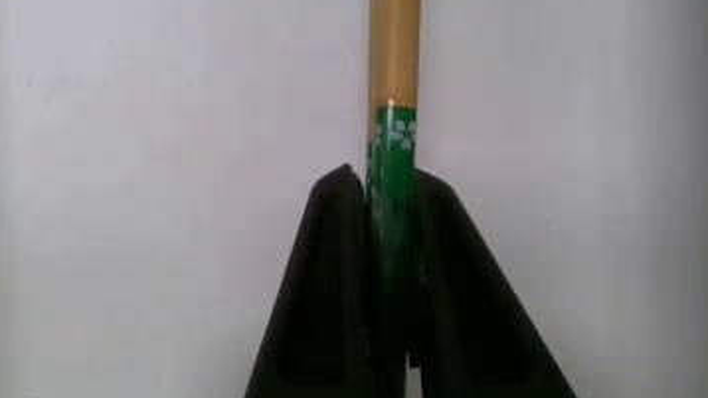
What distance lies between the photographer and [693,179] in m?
0.197

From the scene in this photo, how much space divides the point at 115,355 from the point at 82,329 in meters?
0.012

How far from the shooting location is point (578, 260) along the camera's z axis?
0.194m

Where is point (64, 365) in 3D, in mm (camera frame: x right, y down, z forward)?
(-84, 48, 183)

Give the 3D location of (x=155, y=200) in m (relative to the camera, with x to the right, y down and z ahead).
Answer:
(-0.058, 0.001, 0.185)

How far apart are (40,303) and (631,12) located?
0.195 metres

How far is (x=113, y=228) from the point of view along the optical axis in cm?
18.4

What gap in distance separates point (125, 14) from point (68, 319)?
90 millimetres

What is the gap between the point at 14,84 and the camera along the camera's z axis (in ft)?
0.601

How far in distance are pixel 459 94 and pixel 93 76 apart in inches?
4.21

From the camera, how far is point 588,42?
19.5 centimetres

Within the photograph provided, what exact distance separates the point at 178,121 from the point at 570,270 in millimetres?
123

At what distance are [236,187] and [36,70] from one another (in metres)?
0.067

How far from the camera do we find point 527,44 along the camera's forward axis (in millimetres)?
194

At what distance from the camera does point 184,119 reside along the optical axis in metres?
0.186

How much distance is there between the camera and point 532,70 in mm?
194

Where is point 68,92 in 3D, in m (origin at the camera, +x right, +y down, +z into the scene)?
(-0.083, -0.031, 0.184)

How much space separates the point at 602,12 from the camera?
0.642 ft
